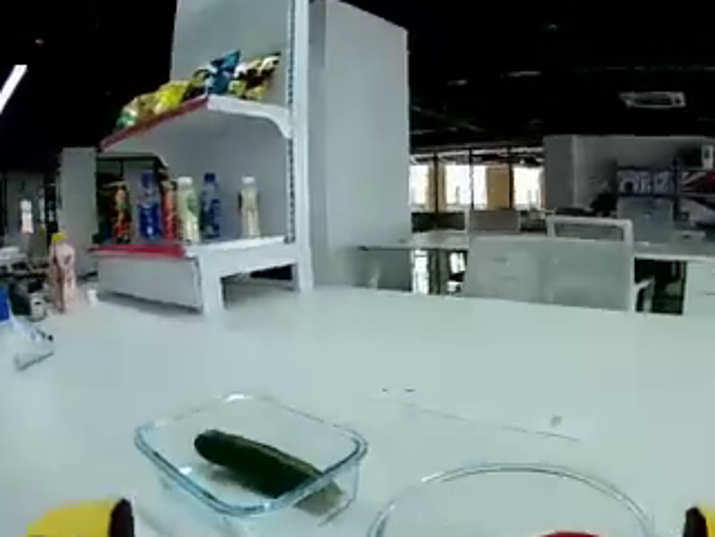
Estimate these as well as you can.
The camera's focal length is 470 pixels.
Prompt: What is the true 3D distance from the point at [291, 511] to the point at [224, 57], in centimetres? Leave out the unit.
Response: 116.4

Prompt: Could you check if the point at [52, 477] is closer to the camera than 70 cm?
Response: Yes.

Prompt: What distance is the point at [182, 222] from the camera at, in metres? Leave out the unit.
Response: 1.151

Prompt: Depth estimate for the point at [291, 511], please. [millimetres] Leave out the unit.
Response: 353

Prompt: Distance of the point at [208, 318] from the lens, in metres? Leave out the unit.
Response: 1.080

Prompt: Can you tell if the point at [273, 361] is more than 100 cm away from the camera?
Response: No.

